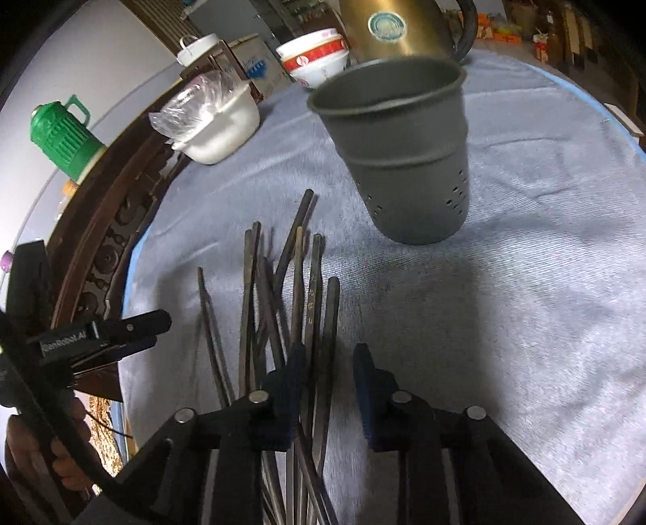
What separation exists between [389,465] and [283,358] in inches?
3.76

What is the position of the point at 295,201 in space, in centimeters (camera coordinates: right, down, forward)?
(-3.0, -7.9, 22.6)

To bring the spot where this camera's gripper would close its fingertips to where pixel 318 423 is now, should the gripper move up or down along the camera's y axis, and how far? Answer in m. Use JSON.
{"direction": "down", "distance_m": 0.046}

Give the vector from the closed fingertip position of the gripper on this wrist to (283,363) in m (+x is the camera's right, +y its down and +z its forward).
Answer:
(-0.030, 0.015, 0.026)

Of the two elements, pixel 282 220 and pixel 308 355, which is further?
pixel 282 220

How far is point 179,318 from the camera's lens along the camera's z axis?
23.3 centimetres

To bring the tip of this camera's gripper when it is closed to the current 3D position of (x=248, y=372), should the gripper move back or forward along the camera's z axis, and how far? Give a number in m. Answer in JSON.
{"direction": "forward", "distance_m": 0.033}

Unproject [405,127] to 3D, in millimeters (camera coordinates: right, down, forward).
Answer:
(31, -62, 80)

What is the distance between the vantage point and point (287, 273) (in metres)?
0.188

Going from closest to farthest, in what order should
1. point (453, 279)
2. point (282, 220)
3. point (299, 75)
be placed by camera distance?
point (453, 279), point (282, 220), point (299, 75)

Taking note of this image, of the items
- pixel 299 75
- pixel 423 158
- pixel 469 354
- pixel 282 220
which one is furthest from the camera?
pixel 299 75

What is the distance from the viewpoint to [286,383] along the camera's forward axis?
9.3cm

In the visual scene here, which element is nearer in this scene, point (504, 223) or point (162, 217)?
point (504, 223)

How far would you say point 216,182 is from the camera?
340 mm

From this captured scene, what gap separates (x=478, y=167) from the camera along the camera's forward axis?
0.157 m

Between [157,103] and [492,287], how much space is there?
76.3 centimetres

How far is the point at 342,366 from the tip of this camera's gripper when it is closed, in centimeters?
2.0

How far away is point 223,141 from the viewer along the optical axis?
340 millimetres

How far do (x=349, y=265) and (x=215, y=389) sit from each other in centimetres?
14.5

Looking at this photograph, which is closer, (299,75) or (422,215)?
(422,215)

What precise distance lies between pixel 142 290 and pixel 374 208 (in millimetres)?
359

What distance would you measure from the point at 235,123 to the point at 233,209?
189 millimetres

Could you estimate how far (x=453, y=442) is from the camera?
2.47 inches

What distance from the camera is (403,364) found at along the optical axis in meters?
0.128

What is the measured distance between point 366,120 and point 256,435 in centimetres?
11.9

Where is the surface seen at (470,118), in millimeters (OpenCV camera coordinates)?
(150, -174, 183)

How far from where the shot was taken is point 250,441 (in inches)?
2.36
